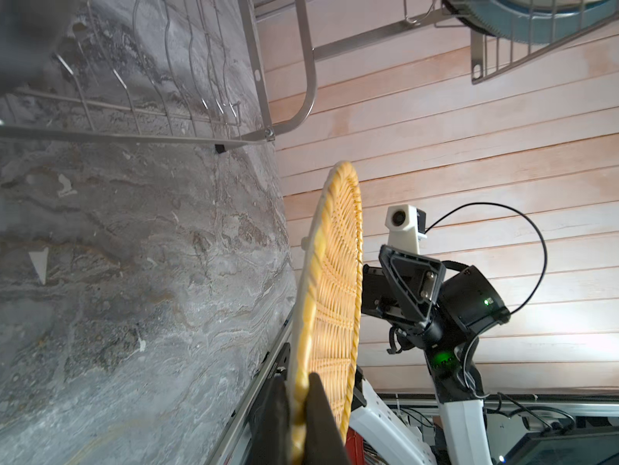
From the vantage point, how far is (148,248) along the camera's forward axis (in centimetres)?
22.2

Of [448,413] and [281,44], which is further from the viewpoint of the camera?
[281,44]

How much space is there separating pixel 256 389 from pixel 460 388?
0.938ft

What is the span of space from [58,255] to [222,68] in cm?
36.8

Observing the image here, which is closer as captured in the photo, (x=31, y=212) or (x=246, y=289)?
(x=31, y=212)

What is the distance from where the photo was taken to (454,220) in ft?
2.262

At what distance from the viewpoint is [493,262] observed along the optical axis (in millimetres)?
687

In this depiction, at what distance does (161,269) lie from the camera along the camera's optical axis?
233 millimetres

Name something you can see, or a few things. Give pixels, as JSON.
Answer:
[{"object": "plate", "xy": [333, 282]}]

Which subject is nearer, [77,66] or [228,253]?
[77,66]

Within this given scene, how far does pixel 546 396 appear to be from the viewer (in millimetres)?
659

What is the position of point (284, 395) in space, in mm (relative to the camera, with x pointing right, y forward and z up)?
(-8, 80, -48)

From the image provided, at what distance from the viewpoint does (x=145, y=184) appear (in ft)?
0.748

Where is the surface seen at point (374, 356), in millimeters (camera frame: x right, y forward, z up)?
(185, 757, -337)

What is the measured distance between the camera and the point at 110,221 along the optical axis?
0.190 m

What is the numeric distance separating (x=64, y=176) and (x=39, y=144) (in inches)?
0.78

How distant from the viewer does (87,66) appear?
189 mm

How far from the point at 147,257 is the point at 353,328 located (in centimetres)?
18.7
